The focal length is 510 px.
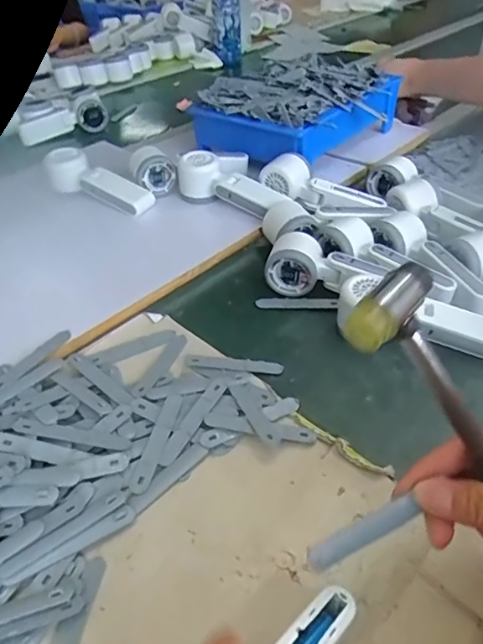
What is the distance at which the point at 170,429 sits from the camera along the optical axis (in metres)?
0.439

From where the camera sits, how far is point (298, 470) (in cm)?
41.4

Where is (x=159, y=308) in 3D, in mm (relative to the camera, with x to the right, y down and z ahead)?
(-90, -15, 566)

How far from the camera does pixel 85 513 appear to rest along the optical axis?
1.231 ft

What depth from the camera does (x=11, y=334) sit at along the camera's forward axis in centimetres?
74.7

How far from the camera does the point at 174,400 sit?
459mm

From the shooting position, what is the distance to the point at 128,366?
497 millimetres

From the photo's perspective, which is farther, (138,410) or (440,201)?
(440,201)

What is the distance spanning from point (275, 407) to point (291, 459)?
0.053 meters

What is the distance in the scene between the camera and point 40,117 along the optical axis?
2.994 feet

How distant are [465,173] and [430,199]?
14.9cm

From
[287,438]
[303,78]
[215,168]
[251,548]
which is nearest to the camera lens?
[251,548]

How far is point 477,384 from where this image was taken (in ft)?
1.536

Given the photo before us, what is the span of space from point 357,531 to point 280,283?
0.327 meters

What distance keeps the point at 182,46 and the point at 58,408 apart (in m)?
1.133

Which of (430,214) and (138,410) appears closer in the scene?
(138,410)

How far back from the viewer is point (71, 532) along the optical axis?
1.204 feet

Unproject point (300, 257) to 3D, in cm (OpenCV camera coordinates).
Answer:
(6.3, -6.8, 55.0)

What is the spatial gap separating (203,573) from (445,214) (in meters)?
0.483

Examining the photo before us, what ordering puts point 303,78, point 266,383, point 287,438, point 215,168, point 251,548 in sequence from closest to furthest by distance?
point 251,548, point 287,438, point 266,383, point 215,168, point 303,78

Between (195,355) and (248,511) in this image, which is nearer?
(248,511)

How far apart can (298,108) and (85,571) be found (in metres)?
0.610

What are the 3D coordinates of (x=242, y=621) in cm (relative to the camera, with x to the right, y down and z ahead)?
(0.1, 19.4, 33.4)
